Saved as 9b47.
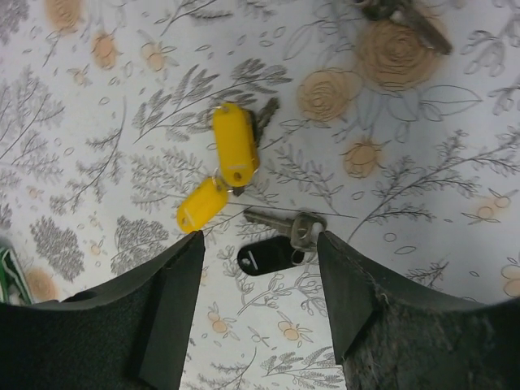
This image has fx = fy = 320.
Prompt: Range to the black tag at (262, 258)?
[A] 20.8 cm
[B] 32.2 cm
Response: A

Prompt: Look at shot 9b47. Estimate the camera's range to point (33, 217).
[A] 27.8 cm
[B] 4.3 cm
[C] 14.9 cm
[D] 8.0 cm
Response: A

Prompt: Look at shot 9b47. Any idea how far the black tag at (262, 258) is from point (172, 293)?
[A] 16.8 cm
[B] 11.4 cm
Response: B

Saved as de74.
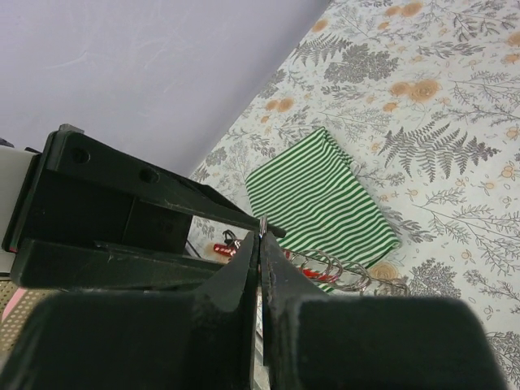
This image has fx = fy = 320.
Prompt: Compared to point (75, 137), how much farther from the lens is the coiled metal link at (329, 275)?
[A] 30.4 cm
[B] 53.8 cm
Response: A

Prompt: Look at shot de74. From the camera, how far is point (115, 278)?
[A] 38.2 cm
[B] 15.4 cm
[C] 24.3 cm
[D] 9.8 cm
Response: B

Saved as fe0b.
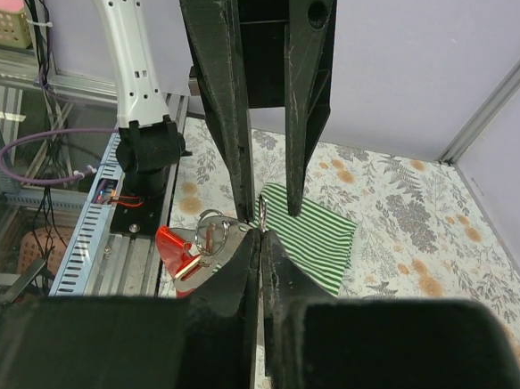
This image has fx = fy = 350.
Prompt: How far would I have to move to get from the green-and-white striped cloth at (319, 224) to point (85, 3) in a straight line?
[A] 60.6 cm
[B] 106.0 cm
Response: A

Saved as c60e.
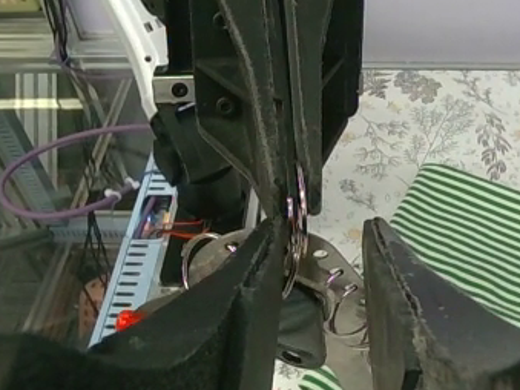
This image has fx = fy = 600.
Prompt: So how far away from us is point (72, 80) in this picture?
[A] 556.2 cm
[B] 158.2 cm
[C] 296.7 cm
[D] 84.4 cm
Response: D

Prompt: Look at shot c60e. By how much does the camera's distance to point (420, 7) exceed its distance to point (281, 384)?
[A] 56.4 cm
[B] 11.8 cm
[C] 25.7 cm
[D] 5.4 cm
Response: C

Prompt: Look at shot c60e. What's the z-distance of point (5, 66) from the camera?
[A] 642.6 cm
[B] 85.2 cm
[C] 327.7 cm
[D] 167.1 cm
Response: B

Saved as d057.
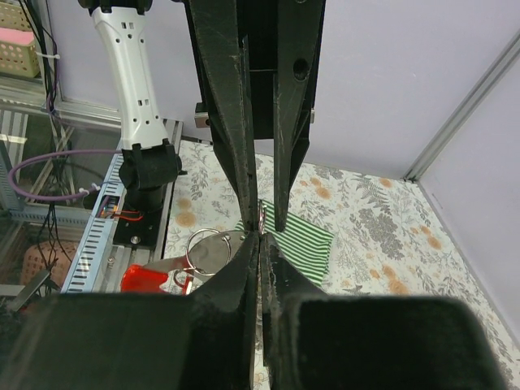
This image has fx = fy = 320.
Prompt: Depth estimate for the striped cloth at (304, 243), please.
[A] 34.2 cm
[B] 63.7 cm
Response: B

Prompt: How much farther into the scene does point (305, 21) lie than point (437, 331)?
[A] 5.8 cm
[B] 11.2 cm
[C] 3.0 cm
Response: B

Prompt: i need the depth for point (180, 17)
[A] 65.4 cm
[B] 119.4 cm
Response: A

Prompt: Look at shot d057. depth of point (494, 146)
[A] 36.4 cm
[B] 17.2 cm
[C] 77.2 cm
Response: C

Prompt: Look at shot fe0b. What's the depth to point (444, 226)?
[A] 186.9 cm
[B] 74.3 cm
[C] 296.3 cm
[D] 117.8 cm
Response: B

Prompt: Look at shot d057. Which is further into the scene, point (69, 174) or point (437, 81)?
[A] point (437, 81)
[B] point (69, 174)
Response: A

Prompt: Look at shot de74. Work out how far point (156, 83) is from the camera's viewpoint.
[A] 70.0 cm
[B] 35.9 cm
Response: A

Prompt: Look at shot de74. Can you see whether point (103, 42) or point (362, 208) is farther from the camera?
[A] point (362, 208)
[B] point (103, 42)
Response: B

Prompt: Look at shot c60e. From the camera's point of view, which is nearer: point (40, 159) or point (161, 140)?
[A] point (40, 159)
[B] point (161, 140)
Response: B

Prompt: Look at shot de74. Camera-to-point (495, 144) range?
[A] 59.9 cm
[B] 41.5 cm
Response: B

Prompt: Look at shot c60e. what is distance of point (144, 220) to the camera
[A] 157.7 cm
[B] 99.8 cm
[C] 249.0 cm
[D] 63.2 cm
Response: D

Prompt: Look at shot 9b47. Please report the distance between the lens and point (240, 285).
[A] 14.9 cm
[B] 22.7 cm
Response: B

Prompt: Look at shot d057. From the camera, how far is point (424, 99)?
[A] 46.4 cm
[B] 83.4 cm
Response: B

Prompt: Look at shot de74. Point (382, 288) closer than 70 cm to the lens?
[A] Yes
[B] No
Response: A

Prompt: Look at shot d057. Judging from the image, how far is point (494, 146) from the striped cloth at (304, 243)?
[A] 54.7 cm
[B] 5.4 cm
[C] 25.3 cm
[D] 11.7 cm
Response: A

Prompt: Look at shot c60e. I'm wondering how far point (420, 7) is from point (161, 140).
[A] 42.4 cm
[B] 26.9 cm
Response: A

